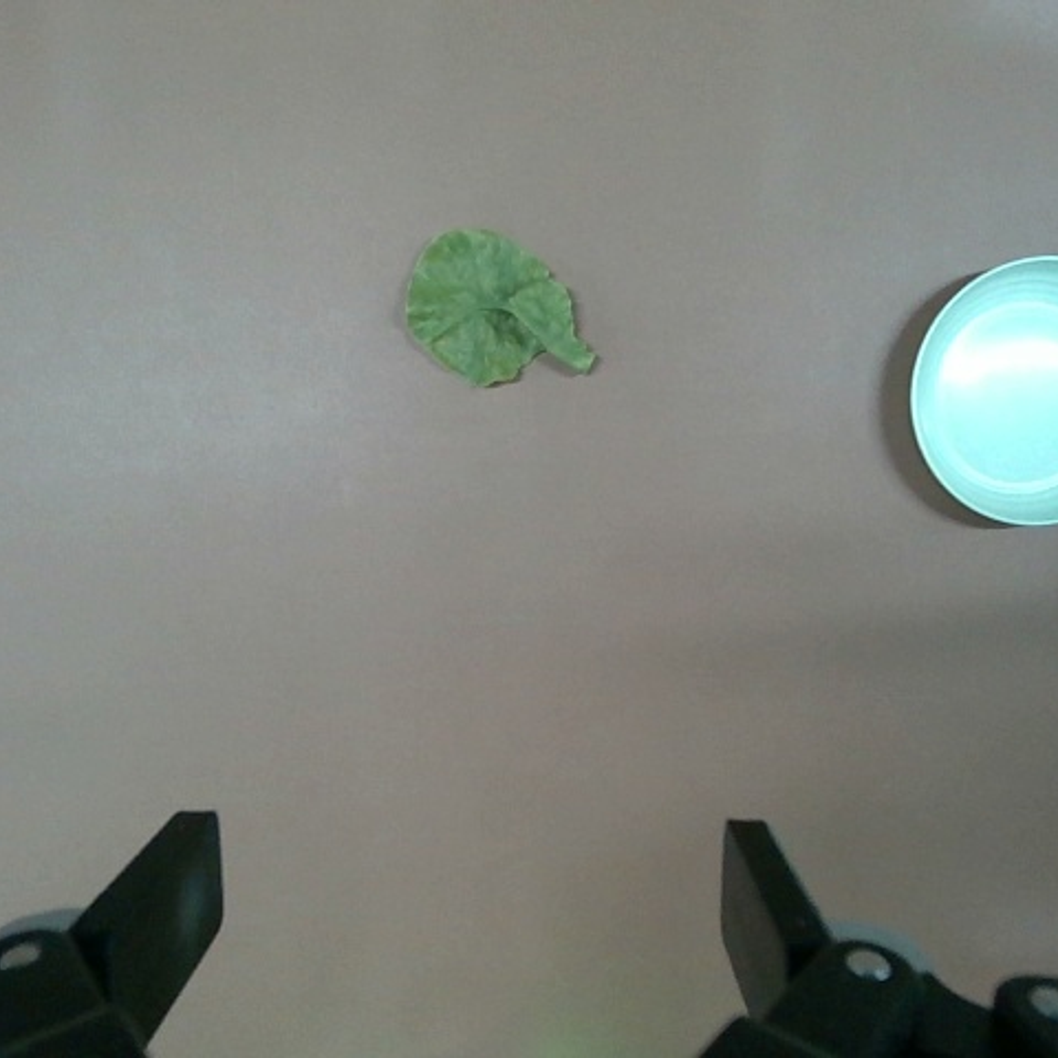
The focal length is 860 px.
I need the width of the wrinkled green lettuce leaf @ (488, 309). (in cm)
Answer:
roughly 12.3 centimeters
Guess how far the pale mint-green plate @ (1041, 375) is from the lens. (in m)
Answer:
roughly 0.650 meters
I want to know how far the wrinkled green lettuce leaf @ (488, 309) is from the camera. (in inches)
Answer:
roughly 25.0 inches
